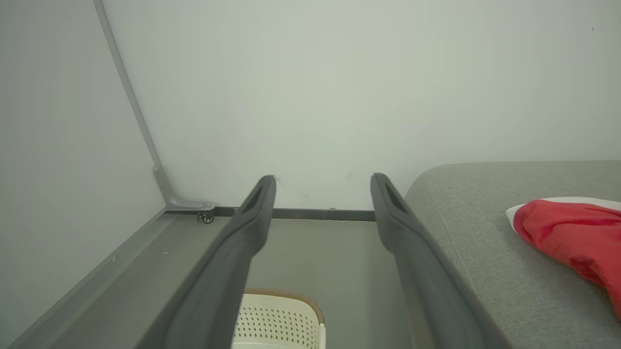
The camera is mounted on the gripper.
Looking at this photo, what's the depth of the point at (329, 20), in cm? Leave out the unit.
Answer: 62.5
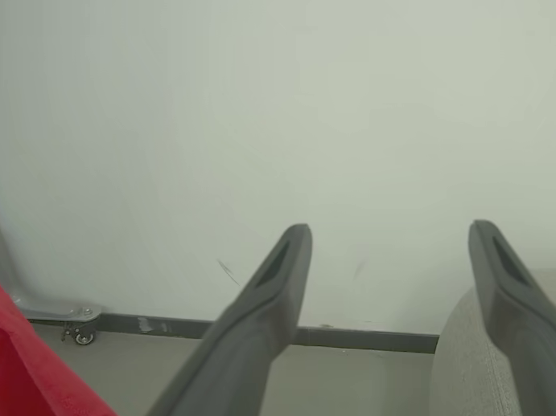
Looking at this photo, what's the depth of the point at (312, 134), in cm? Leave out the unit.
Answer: 69.6
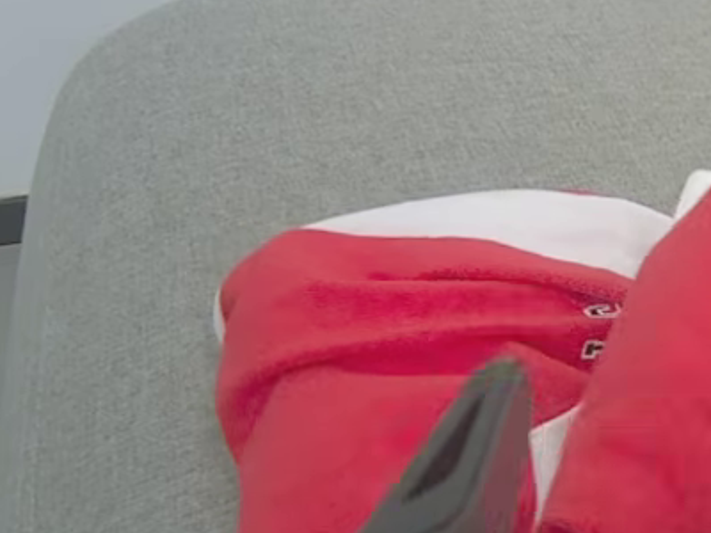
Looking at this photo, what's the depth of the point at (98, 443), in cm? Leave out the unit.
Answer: 27.9
